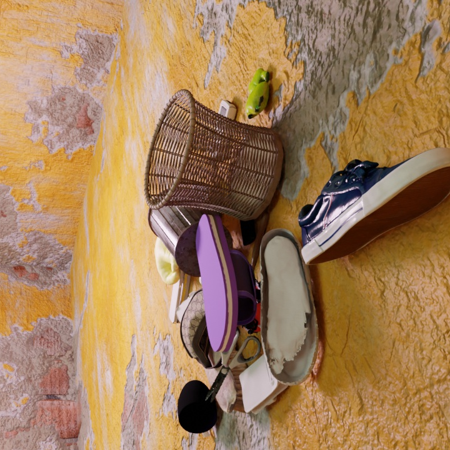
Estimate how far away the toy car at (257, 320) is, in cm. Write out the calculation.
Edge pixels: (255, 281), (254, 333)
Physical size parallel to the image plane ~ 9.7 cm
Apparent size = sqrt((255 - 254)**2 + (333 - 281)**2) = 52 px
Focal length ~ 570 px
Depth = focal length * physical size / apparent size = 570 * 9.7 / 52 = 106.3 cm
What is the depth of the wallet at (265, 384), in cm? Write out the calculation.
Edge pixels: (245, 412), (283, 384)
Physical size parallel to the image plane ~ 8.5 cm
Apparent size = sqrt((283 - 245)**2 + (412 - 384)**2) = 47 px
Depth = focal length * physical size / apparent size = 570 * 8.5 / 47 = 103.1 cm
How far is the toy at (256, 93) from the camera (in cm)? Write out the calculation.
Edge pixels: (260, 68), (252, 118)
Physical size parallel to the image plane ~ 10.1 cm
Apparent size = sqrt((260 - 252)**2 + (118 - 68)**2) = 51 px
Depth = focal length * physical size / apparent size = 570 * 10.1 / 51 = 112.9 cm
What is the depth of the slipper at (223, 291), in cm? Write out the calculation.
Edge pixels: (208, 214), (227, 352)
Physical size parallel to the image plane ~ 24.3 cm
Apparent size = sqrt((227 - 208)**2 + (352 - 214)**2) = 139 px
Depth = focal length * physical size / apparent size = 570 * 24.3 / 139 = 99.6 cm
